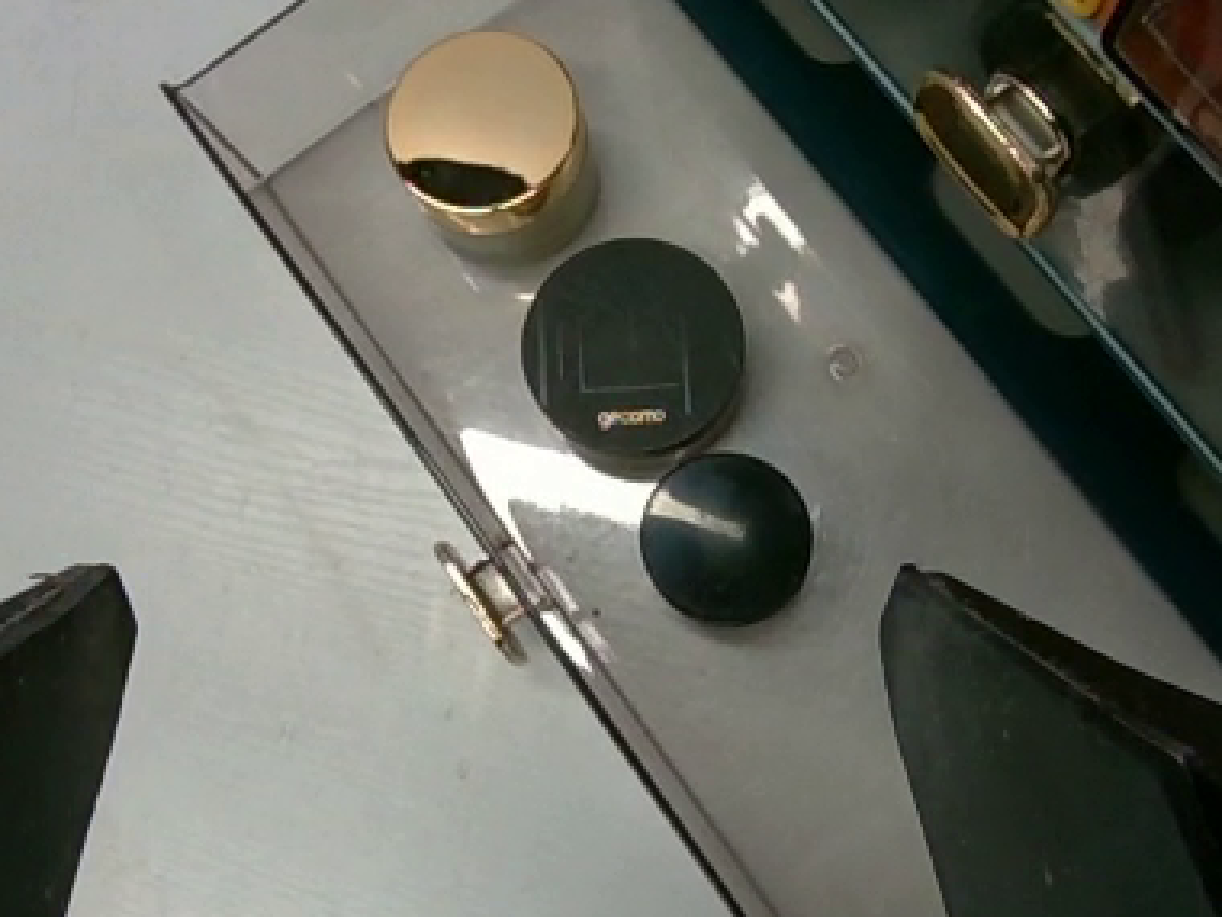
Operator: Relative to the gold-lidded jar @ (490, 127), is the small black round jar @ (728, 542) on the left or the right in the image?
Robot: right
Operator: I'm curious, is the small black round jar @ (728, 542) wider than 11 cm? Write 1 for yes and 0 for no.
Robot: 0
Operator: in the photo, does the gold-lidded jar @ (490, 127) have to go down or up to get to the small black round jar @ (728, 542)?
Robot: down
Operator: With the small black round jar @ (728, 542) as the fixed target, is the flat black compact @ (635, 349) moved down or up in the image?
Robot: down
